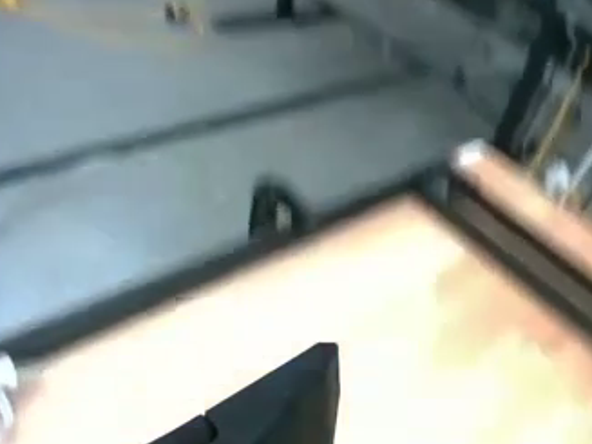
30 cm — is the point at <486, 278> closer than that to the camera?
nope
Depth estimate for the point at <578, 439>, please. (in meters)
The depth is 0.453 m.
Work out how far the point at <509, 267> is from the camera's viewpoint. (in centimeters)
Estimated at 60.1 cm.
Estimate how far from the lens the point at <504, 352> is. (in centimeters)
Approximately 51.6 cm.
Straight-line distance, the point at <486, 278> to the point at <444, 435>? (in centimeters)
~20.3 cm
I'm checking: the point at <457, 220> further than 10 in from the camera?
yep
